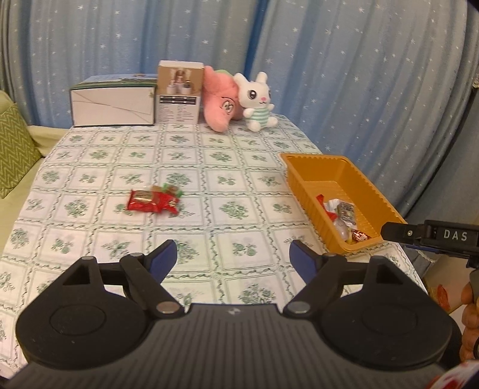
<question>If this photo were rotated 90 degrees clockwise, would the bunny plush at pixel [257, 101] be above or below the red snack pack?</question>
<answer>below</answer>
<question>A curtain is lowered over the photo from its top edge. Which of the red snack pack or the bunny plush at pixel [257, 101] gets covered first?</question>
<answer>the bunny plush</answer>
<question>At a constant speed, which of the bunny plush at pixel [257, 101] or the red snack pack would the camera reach sooner if heading straight for it?</question>
<answer>the red snack pack</answer>
<question>Suppose a radar at the camera lens pinged once. Would the echo off the red snack pack arrive after the echo off the pink plush at pixel [221, 101]?</question>
<answer>no</answer>
<question>Which side of the bunny plush at pixel [257, 101], right or left from the camera's view, can a gripper come in from sideways with no risk of bumping the red snack pack?</question>
<answer>right</answer>
